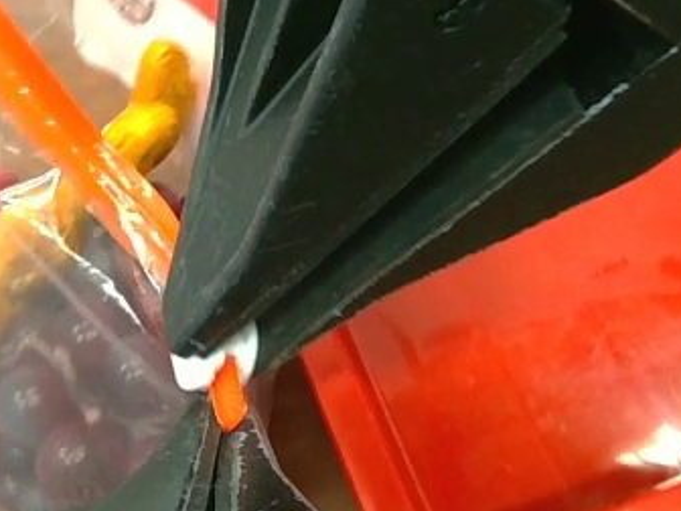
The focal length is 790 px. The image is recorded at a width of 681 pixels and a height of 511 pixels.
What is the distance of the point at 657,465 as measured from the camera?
0.277 metres

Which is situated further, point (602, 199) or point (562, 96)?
point (602, 199)

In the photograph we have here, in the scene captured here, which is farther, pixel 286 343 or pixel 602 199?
pixel 602 199

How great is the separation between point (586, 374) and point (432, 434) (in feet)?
0.199

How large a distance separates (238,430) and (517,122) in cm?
6.3

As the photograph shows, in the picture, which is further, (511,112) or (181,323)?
(181,323)

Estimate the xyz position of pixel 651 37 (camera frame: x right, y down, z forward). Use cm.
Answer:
(3.5, -2.5, 9.4)

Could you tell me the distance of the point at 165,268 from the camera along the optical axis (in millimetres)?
142

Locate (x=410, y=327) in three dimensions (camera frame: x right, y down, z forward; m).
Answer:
(0.027, 0.029, 0.316)

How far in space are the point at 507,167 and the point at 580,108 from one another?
11 millimetres

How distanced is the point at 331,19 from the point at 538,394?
0.219m

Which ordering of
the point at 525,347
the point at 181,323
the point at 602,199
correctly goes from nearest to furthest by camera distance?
the point at 181,323 → the point at 525,347 → the point at 602,199

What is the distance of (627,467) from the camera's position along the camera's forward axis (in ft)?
0.913

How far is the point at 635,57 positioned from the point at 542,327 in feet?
0.733

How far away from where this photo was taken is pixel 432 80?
0.089 meters

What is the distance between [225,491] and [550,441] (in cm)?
21.1

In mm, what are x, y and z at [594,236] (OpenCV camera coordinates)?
(100, -7, 325)

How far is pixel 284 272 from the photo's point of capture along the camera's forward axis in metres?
0.113

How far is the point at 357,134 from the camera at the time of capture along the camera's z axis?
9.4 cm

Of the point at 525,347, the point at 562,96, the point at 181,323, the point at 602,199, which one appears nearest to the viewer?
the point at 562,96

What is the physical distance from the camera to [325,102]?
89 millimetres

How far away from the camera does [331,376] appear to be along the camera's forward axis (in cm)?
23.0

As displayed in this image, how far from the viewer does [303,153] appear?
9.4cm
